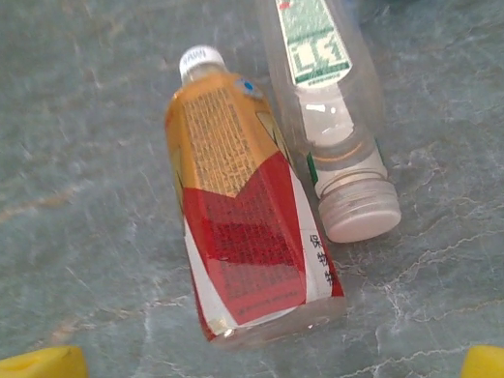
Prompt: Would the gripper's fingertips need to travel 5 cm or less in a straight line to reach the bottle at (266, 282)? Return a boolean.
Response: False

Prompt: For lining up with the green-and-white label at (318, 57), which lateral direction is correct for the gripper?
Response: Right.

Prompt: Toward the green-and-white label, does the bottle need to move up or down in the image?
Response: Up.

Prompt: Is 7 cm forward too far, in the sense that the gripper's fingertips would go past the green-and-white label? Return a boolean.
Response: False

